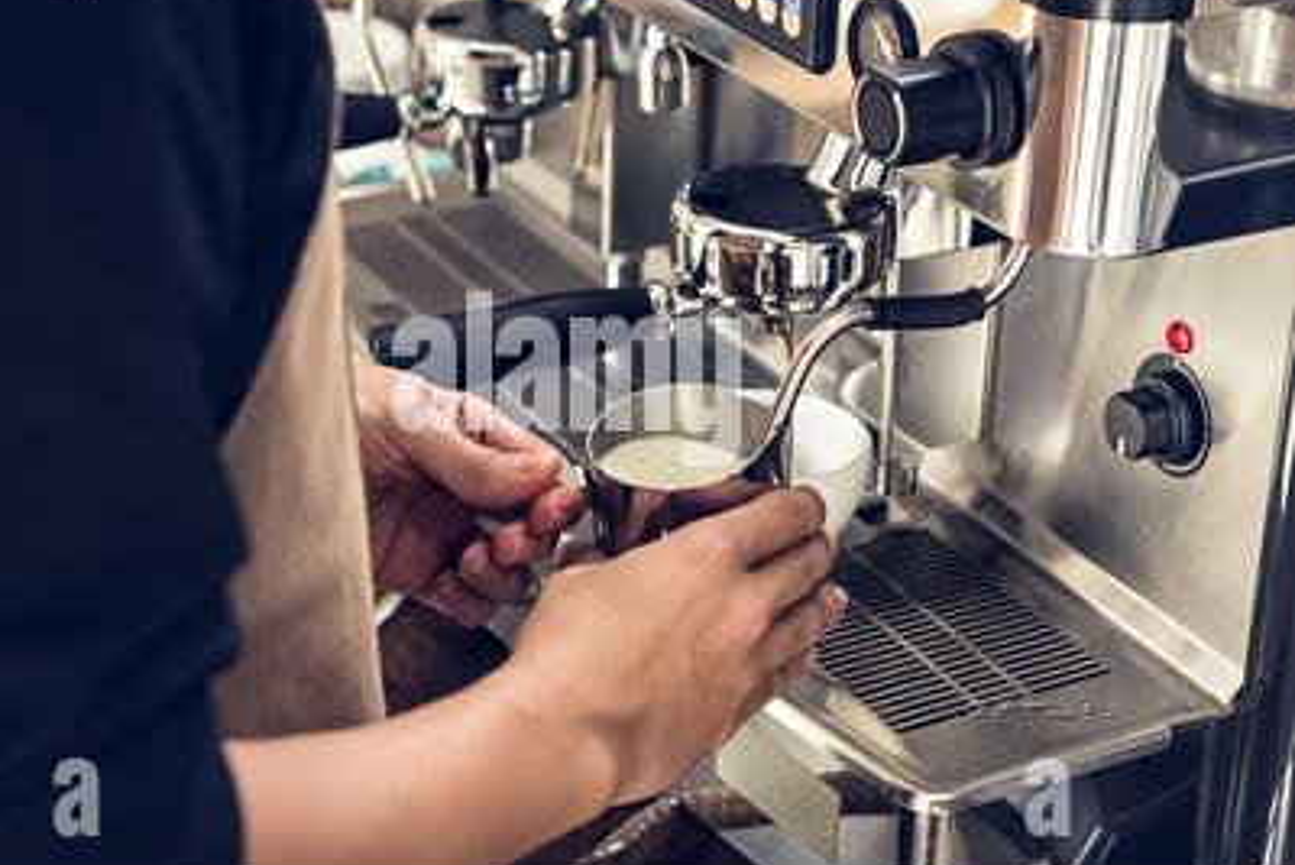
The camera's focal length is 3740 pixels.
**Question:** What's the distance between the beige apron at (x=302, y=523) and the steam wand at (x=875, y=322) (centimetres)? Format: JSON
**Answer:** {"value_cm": 42.9}

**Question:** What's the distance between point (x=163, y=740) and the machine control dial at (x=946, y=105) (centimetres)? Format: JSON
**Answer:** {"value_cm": 51.2}

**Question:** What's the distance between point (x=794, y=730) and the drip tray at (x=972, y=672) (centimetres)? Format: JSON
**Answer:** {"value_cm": 10.8}

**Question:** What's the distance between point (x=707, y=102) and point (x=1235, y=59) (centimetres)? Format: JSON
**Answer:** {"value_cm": 63.1}

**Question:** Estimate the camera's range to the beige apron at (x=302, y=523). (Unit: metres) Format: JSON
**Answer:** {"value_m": 1.510}

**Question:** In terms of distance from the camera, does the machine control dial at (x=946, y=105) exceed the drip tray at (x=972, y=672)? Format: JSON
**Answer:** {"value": false}

